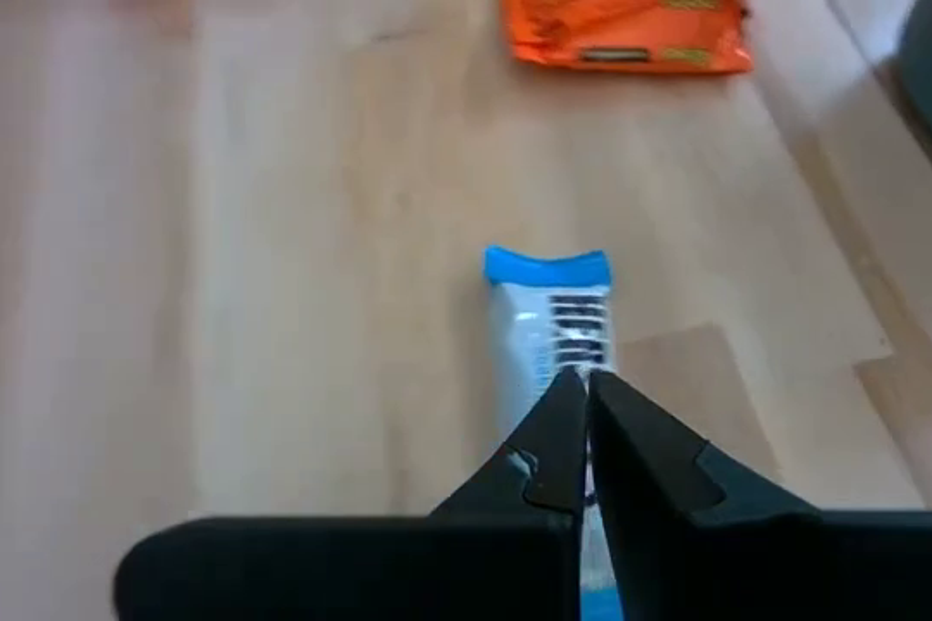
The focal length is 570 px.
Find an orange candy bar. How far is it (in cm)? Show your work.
Position in the image: (610, 35)
Edge pixels: (510, 37), (743, 37)
Size in the image = 743 - 510 = 233 px
True size ≈ 7.5 cm
Distance from the camera = focal length × true size / size in the image = 570 × 7.5 / 233 = 18.3 cm
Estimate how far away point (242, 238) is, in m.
0.15
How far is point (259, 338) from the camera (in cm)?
14.2
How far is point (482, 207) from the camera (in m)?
0.16
